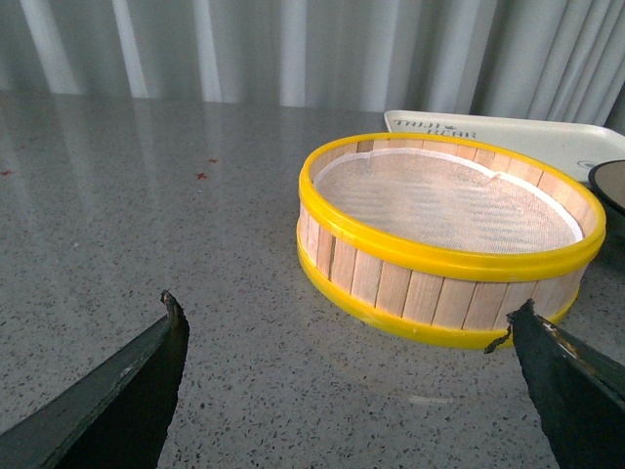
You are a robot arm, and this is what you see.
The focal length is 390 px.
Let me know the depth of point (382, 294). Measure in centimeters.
approx. 23.6 centimeters
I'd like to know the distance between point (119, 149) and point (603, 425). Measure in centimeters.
approx. 55.2 centimeters
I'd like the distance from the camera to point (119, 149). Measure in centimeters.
approx. 50.5 centimeters
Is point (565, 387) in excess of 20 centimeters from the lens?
no
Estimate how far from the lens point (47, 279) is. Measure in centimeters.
approx. 27.4 centimeters
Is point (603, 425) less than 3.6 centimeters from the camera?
no
